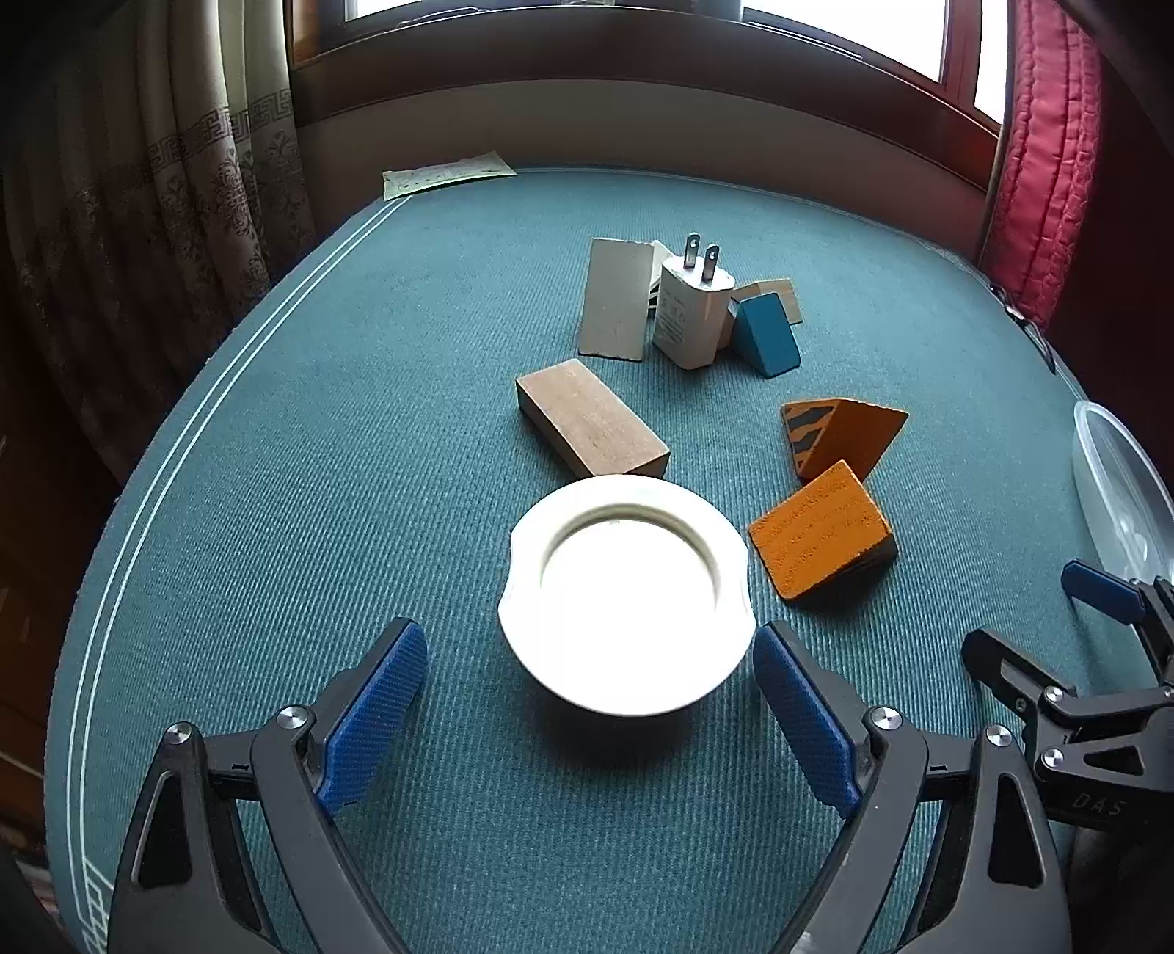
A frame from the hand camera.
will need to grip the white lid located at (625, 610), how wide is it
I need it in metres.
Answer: 0.062
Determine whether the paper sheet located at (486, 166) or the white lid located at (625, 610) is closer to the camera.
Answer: white lid
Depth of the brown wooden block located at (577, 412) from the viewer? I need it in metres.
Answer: 0.158
